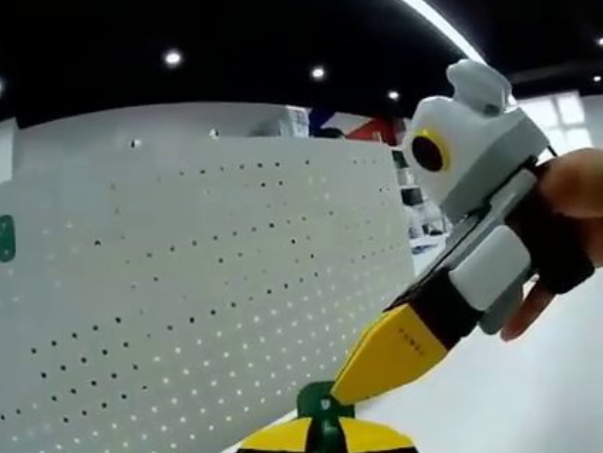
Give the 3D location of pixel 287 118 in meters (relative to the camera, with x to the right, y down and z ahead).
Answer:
(-0.147, -1.112, 2.967)

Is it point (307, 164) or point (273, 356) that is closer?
point (273, 356)

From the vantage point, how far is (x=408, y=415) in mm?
295

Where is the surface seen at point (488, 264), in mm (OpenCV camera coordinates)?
(70, 12, 96)

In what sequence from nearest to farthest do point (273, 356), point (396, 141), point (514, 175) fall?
point (514, 175) < point (273, 356) < point (396, 141)

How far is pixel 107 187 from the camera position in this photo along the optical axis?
0.259m

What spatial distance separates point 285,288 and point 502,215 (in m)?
0.300

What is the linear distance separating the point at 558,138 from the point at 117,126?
21.098 feet

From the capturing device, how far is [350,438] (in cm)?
7.5

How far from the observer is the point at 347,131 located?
4388 millimetres

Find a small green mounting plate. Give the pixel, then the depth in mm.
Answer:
(316, 405), 108 mm

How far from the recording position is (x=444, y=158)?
148 millimetres

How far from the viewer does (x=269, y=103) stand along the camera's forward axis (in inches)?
141.46

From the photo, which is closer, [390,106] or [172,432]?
[172,432]

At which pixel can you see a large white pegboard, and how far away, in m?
(184,299), 0.295 m

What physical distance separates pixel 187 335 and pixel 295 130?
292.2cm

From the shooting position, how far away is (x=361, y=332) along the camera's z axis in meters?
0.447

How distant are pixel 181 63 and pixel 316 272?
2.977m

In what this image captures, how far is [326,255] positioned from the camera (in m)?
0.421
